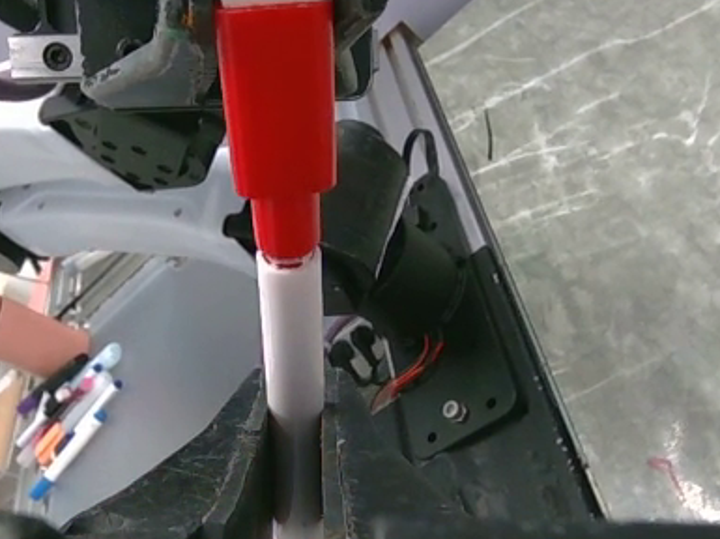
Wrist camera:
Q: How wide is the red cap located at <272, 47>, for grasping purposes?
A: My estimate is 1.2 cm.
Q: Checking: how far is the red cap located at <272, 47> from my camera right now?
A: That's 7.9 cm.
